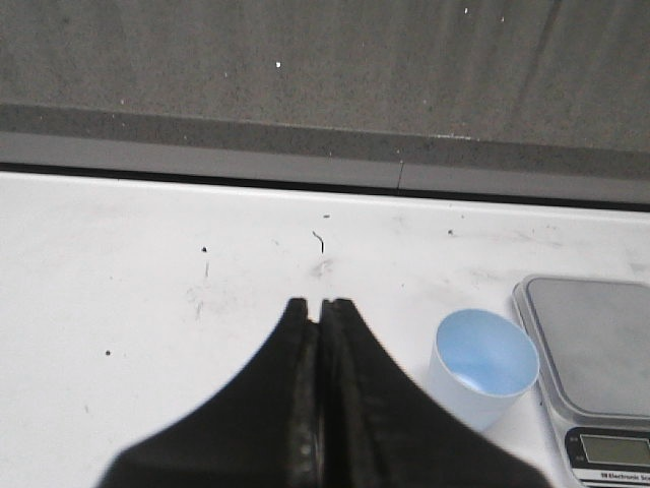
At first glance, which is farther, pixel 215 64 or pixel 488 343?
pixel 215 64

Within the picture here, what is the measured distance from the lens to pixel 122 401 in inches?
15.86

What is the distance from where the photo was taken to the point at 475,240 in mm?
578

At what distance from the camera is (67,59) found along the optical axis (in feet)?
1.84

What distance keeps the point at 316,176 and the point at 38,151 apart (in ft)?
1.08

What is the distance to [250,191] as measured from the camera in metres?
0.61

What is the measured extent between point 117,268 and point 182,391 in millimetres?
161

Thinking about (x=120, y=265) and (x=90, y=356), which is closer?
(x=90, y=356)

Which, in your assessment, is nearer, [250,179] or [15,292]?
[15,292]

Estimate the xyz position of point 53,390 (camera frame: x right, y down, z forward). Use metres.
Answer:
(-0.220, 0.137, 0.405)

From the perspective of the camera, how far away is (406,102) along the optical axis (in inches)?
22.95

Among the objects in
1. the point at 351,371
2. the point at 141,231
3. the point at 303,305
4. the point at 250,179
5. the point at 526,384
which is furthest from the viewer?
the point at 250,179

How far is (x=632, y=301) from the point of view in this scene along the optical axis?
47.6 cm

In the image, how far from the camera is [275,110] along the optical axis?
1.924 ft

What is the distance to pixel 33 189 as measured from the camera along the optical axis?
1.922 ft

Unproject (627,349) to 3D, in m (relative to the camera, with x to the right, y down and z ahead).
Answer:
(0.261, 0.111, 0.435)

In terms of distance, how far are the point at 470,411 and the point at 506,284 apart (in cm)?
20.0

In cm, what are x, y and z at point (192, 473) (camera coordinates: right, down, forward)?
(-1.4, 2.7, 5.4)

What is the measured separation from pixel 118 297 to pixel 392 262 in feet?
0.92

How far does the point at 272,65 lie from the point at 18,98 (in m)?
0.28

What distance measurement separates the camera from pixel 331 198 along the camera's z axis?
2.020 feet

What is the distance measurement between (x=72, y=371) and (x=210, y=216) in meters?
0.22

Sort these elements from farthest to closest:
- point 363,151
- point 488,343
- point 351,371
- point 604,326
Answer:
point 363,151 > point 604,326 > point 488,343 > point 351,371
